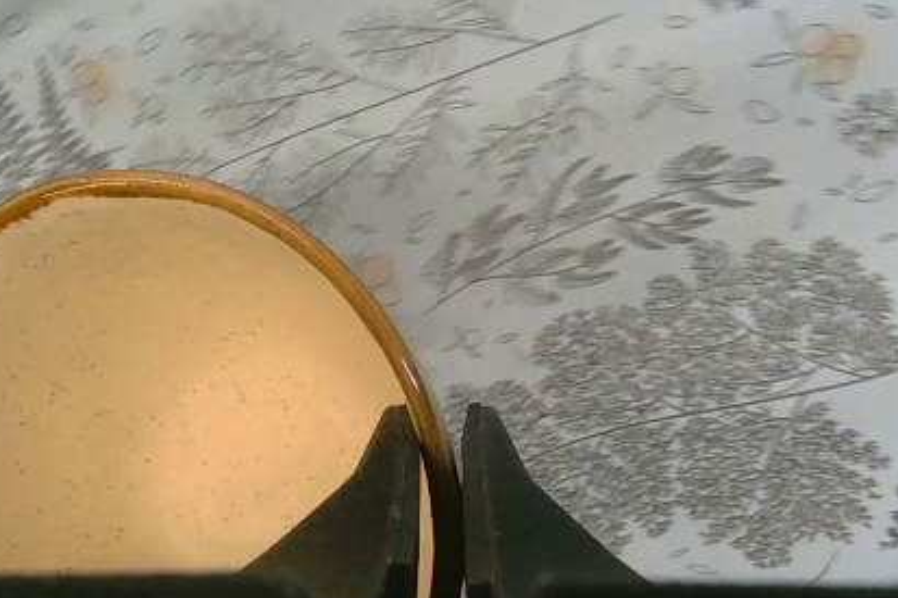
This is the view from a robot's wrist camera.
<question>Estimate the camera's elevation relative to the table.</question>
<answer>25 centimetres.</answer>
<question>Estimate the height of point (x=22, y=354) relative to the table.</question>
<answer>12 centimetres.</answer>
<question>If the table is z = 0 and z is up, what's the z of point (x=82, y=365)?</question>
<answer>11 centimetres.</answer>
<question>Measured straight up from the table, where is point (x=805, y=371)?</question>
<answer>0 centimetres.</answer>
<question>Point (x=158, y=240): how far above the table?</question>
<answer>12 centimetres.</answer>
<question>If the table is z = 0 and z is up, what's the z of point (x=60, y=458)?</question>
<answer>12 centimetres.</answer>
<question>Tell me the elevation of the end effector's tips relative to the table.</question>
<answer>12 centimetres.</answer>
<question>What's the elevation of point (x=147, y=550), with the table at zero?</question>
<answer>11 centimetres.</answer>
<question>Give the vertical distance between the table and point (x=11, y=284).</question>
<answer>12 centimetres.</answer>
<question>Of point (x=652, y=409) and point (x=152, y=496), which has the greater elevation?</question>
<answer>Point (x=152, y=496).</answer>
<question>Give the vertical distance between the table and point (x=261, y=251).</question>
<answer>12 centimetres.</answer>
